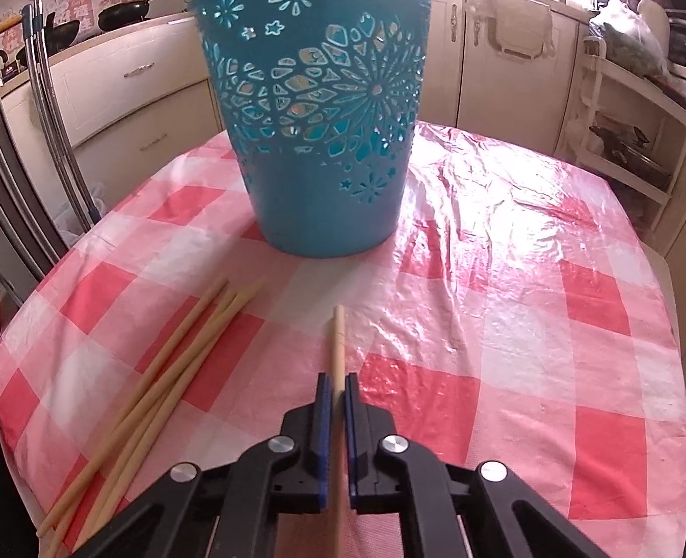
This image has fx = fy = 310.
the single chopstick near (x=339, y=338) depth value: 5.7 inches
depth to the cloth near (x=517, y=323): 5.9 inches
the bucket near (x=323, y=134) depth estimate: 5.1 inches
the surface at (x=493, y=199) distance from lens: 9.3 inches
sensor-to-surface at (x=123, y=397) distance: 4.8 inches
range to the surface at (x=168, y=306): 6.5 inches
